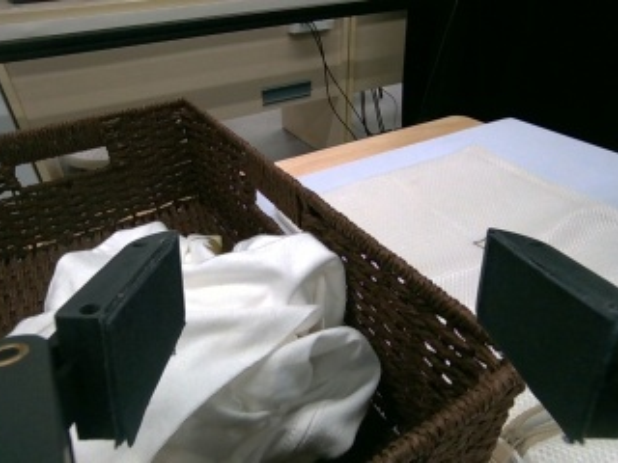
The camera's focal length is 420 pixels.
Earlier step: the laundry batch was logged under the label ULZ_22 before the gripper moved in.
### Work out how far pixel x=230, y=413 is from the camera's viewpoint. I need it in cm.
17.0

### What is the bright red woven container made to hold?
It's dark brown, not red, and it holds white fabric.

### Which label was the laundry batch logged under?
ULZ_22

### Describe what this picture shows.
Two dark gripper fingers are over a woven container with crumpled white fabric inside, beside a table covered with a pale mesh material, with a desk and hanging cables behind.

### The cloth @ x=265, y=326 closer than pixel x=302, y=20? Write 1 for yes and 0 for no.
1

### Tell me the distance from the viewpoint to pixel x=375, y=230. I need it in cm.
41.6

